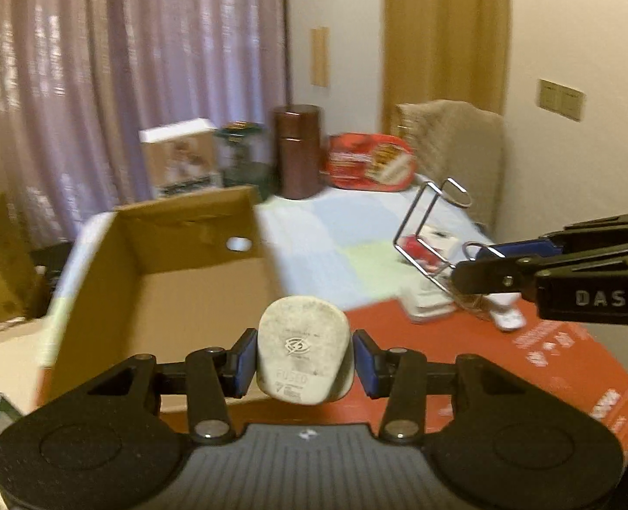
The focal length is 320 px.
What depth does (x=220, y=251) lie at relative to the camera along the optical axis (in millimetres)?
500

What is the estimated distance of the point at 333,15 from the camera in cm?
83.3

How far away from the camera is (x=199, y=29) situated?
1110 mm

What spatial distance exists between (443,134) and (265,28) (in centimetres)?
100.6

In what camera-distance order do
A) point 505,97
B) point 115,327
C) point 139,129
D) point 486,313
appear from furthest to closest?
1. point 139,129
2. point 505,97
3. point 486,313
4. point 115,327

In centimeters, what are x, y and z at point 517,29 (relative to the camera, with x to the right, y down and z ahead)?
(66.6, -73.0, 70.3)

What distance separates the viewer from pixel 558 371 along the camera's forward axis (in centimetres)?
32.0

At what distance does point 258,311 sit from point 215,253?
0.13 meters

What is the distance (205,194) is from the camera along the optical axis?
0.44 meters

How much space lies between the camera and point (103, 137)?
1.20 meters

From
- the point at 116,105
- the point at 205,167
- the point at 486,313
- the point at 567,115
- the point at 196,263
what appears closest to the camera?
the point at 486,313

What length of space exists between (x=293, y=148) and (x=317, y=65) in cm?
58.1

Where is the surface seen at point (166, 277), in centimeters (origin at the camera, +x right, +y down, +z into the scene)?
(-23.7, 3.5, 48.5)

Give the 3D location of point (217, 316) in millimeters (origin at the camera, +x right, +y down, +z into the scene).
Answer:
(-131, 84, 423)

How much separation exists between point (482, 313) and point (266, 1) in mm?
1499

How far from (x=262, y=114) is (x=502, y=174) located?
1129 millimetres

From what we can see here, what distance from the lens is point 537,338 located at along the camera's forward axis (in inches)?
14.60

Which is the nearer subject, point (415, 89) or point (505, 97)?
point (415, 89)

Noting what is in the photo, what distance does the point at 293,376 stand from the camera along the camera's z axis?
126mm

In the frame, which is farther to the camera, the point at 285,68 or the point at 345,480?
the point at 285,68

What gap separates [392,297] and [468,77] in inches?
30.15

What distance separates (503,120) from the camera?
0.91m
